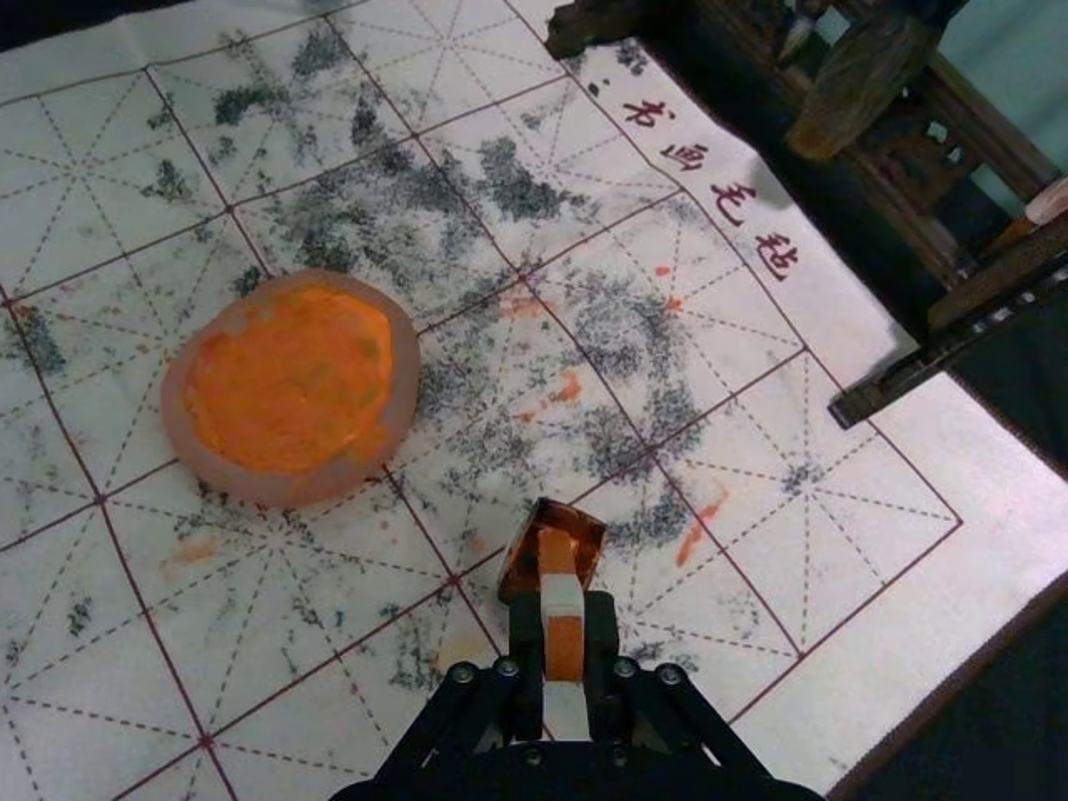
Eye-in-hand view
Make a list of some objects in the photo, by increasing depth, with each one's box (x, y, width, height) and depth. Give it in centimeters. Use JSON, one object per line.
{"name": "calligraphy brush", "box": [786, 0, 180, 160], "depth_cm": 23.8}
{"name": "round orange paint dish", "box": [162, 270, 257, 237], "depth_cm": 26.3}
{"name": "white calligraphy felt mat", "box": [0, 0, 1068, 801], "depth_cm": 30.3}

